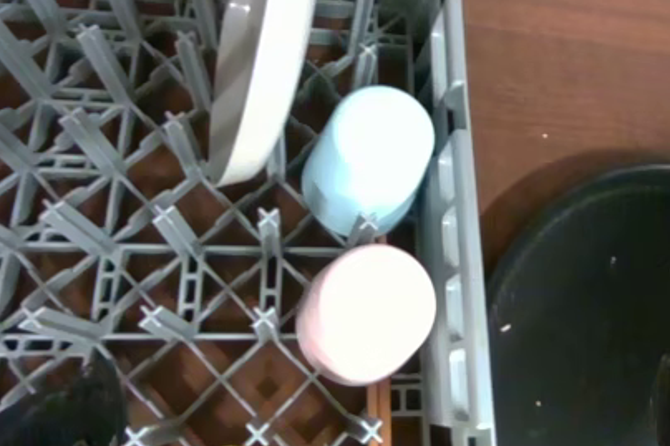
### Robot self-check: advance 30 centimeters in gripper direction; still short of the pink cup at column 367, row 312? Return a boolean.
False

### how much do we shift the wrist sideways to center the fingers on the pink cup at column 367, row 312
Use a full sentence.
To line the gripper up with the pink cup at column 367, row 312, it needs to move 1.2 centimeters left.

